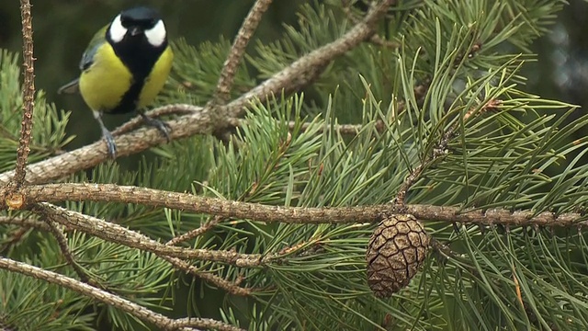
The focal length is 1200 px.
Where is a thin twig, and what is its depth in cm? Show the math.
Pixel: (147, 242)
Opposite edges: (37, 207), (277, 256)
Apparent size = √((277 - 37)² + (256 - 207)²) = 245 px
True size ≈ 12.9 cm
Depth = focal length · true size / apparent size = 1200 · 12.9 / 245 = 63.2 cm
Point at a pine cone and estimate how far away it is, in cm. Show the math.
Pixel: (395, 254)
Opposite edges: (378, 296), (411, 215)
Apparent size = √((411 - 378)² + (296 - 215)²) = 87 px
True size ≈ 4.3 cm
Depth = focal length · true size / apparent size = 1200 · 4.3 / 87 = 59.3 cm
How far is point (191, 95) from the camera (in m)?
0.925
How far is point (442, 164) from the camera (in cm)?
60.4
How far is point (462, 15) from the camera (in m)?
0.727
